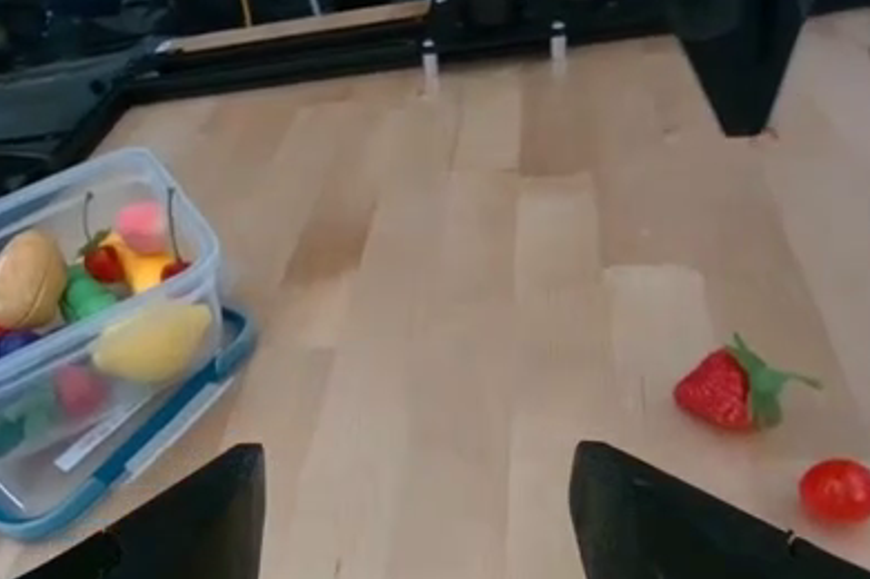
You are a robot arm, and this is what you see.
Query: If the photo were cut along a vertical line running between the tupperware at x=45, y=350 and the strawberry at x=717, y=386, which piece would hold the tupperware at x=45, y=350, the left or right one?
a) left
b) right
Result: a
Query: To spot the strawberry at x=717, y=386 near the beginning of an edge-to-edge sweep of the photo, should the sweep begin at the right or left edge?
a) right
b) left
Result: a
